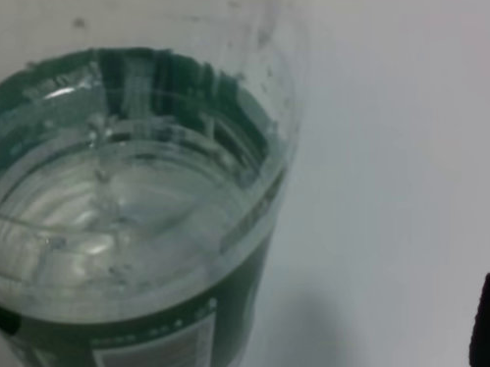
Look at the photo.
Relative to the gripper's current aim, how far over and up or down is the bottle near (142, 338)? Write numbers in words. Left: one centimetre; up: two centimetres
